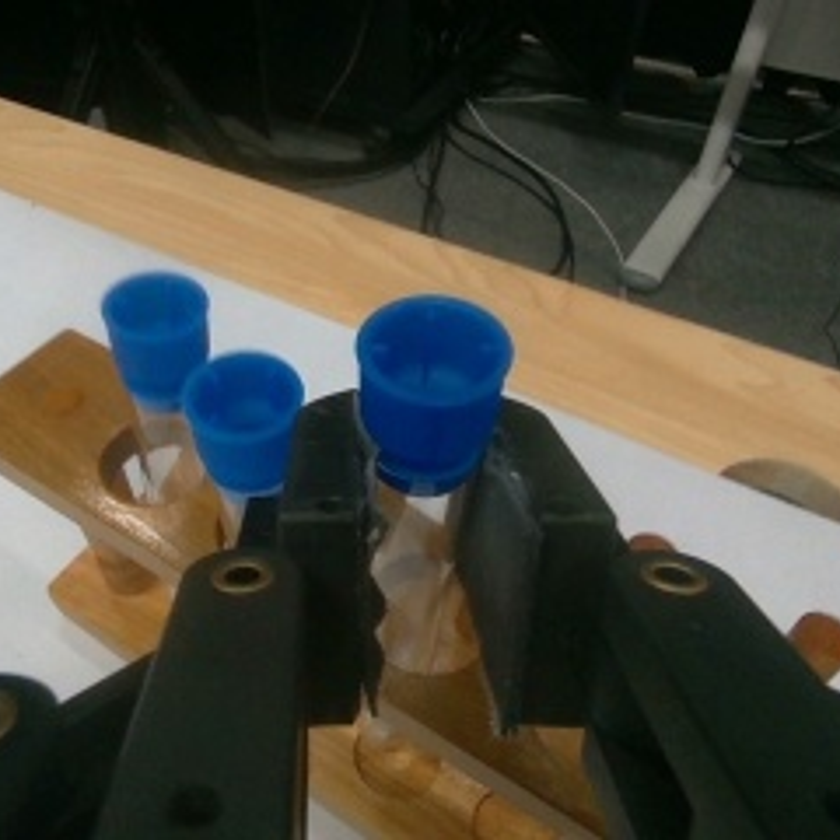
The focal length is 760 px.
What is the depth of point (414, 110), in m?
1.569
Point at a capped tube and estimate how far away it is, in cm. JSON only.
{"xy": [425, 474], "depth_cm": 7.4}
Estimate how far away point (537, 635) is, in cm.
7.3
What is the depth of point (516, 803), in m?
0.105
